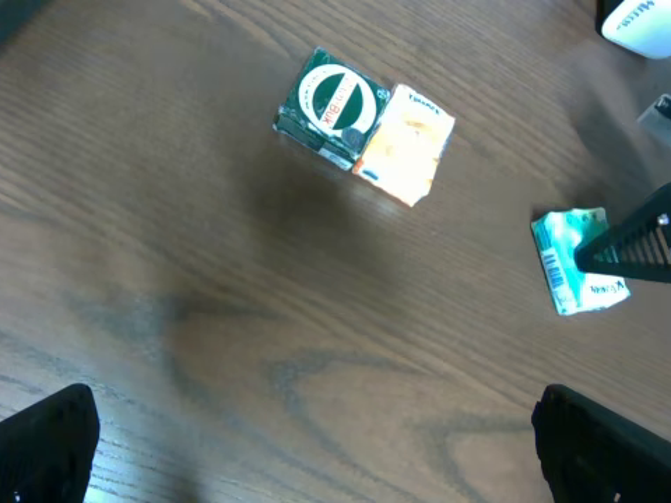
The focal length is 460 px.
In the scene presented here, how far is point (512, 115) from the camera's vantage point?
0.398m

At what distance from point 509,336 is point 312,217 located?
0.171m

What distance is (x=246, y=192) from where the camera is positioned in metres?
0.298

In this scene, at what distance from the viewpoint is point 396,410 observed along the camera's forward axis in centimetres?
29.7

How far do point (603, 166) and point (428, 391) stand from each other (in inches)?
10.71

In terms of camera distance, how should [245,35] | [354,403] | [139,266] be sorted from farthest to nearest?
[245,35] > [354,403] > [139,266]

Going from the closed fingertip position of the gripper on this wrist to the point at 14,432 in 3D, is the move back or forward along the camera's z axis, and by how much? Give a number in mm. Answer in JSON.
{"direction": "back", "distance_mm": 24}

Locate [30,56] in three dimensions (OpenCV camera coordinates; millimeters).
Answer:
(-191, -122, 271)

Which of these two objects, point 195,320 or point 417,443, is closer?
point 195,320

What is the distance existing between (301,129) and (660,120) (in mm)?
248

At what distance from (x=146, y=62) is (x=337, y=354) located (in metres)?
0.231

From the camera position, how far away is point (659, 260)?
1.000ft

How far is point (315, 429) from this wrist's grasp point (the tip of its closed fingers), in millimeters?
196

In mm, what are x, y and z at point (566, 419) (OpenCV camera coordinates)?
(42, 31, 84)

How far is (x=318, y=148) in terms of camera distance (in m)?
0.313

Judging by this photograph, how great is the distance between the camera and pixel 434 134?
1.066 ft

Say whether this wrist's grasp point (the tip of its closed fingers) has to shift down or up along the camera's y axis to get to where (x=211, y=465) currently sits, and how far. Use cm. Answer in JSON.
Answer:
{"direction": "down", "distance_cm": 8.7}

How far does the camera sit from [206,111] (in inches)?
11.88

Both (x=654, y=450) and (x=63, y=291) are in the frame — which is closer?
(x=654, y=450)

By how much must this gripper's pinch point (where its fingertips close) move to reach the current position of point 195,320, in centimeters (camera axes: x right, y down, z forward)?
(-7.8, 0.7, 17.2)

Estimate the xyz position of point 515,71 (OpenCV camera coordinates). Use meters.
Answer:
(0.160, -0.160, 0.412)

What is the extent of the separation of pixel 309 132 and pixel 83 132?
14.2 cm

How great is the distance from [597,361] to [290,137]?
293 mm

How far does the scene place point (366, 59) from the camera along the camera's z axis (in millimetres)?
359

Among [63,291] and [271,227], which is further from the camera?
[271,227]

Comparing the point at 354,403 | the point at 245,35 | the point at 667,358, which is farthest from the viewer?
the point at 667,358

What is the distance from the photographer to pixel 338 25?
14.08 inches
